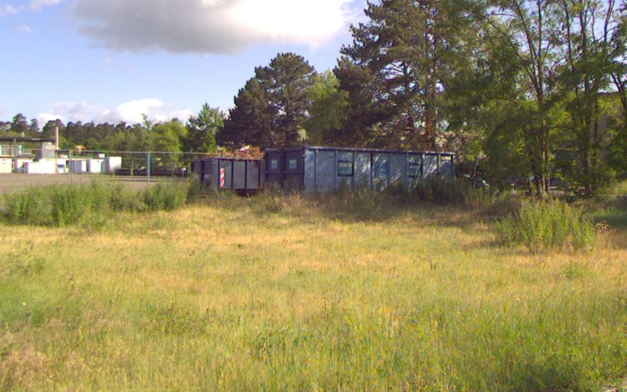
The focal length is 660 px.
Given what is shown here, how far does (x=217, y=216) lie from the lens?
14988 mm

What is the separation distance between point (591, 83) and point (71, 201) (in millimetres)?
14062

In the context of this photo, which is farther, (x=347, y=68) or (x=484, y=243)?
(x=347, y=68)

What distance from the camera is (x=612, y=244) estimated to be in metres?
11.3

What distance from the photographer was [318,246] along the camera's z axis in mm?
10851

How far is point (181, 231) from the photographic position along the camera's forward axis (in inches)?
523

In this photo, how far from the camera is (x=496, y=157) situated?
62.9ft

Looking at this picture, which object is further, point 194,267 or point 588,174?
point 588,174

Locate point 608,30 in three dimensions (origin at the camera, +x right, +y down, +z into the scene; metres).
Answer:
(7.86, -4.24, 17.47)

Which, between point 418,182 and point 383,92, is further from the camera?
point 383,92

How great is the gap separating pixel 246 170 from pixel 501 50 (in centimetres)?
1231

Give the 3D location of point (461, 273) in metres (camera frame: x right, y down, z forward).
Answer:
(1.94, 0.97, 8.70)

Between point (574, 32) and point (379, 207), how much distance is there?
761 centimetres

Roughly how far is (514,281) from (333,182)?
12811 millimetres

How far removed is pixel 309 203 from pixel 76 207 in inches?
239

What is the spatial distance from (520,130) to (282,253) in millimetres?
11780

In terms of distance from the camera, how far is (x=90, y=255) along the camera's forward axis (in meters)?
9.29

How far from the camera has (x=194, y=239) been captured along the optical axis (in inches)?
481

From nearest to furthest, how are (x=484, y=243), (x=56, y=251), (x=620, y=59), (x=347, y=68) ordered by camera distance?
(x=56, y=251), (x=484, y=243), (x=620, y=59), (x=347, y=68)

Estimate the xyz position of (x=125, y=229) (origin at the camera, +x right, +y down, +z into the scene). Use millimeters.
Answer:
(-3820, 644, 13242)

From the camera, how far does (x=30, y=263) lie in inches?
325

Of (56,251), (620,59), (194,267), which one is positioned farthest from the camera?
(620,59)

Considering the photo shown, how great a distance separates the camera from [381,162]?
22165 mm
